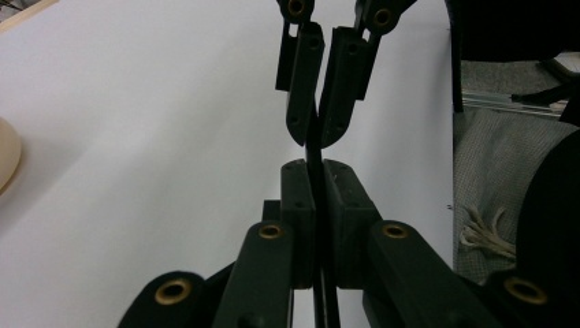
The point at (56, 197) appears at a camera distance of 19.3 centimetres.
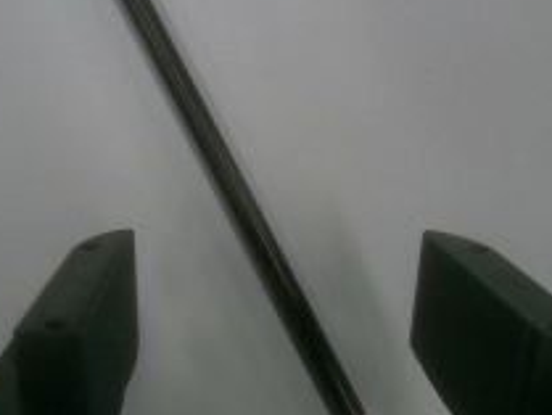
The point at (69, 210) appears at a camera distance of 12.5 centimetres.
